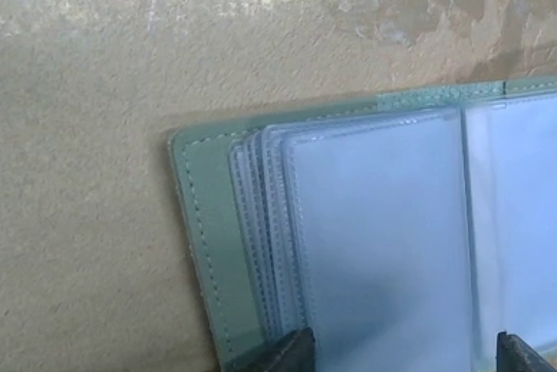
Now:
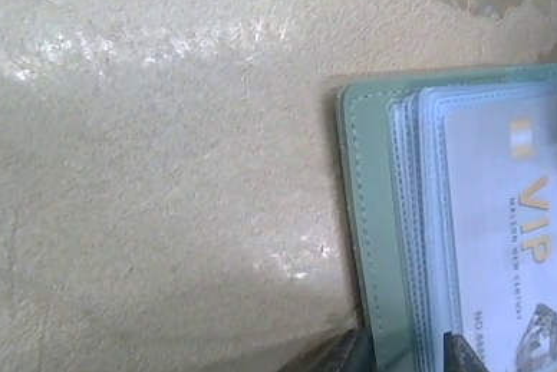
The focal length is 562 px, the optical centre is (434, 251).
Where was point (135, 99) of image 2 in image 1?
[3, 149]
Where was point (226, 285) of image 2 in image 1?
[112, 321]
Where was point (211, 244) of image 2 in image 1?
[95, 284]
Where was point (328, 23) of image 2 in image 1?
[216, 61]
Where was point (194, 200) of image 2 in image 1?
[74, 243]
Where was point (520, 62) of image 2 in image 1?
[435, 87]
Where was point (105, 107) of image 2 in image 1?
out of view
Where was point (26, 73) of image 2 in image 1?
out of view
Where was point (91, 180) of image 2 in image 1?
out of view
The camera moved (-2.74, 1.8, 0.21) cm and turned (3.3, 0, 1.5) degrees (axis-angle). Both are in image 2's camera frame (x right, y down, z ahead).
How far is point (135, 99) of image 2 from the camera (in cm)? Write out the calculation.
Same point in image 1: (3, 149)
Lens distortion: too large to triangulate
Depth: about 10.9 cm
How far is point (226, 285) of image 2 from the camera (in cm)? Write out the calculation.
Same point in image 1: (112, 321)
Lens distortion: small
Corrected for the turn = (112, 321) rotated by (-3.3, 0, -1.5) degrees = (111, 363)
Disparity in x = 111 - 226 = -115 px
Pixels from centre = 111 - 434 = -323 px
Depth = (focal length * move right - pixels from centre * move ahead) / disparity = (562 * (-2.74) - (-323) * 0.21) / (-115) = (-1539.88 - (-67.83)) / (-115) = -1472.05 / (-115) = 12.8 cm
